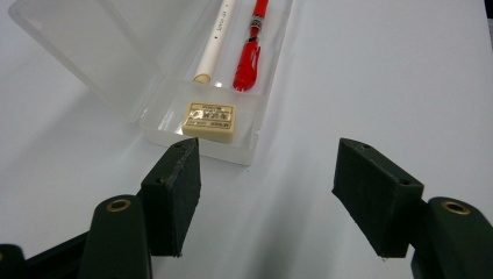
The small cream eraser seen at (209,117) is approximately 32 mm in width.
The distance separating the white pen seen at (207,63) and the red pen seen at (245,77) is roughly 32 mm.
